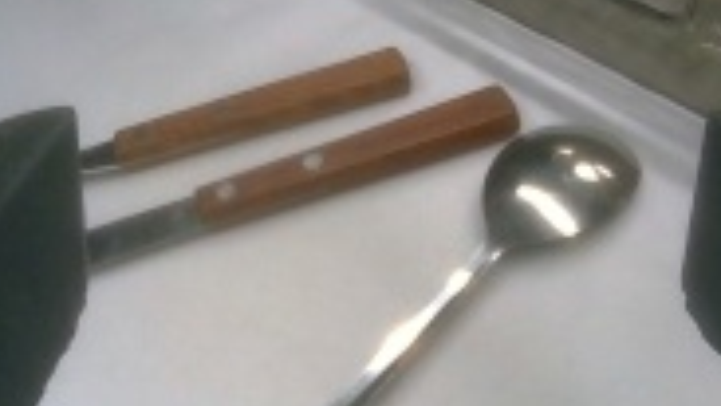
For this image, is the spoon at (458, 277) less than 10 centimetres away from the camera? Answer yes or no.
No.
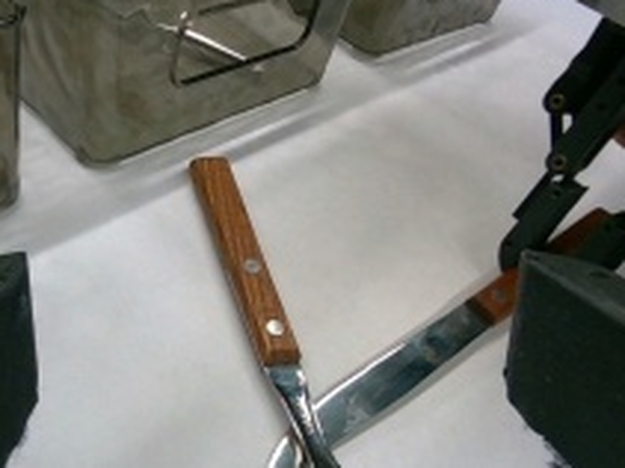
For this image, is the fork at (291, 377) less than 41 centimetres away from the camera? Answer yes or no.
Yes.
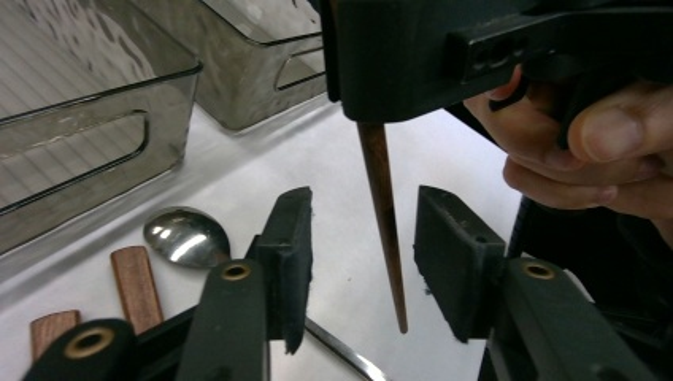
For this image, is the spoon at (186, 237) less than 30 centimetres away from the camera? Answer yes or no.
Yes.
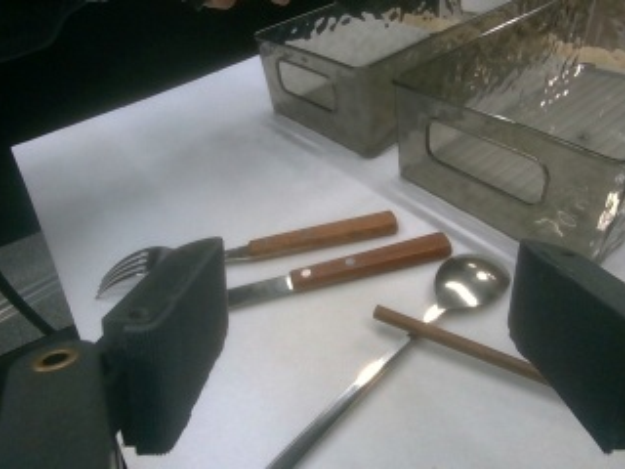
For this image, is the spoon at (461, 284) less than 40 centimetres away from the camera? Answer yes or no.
Yes.
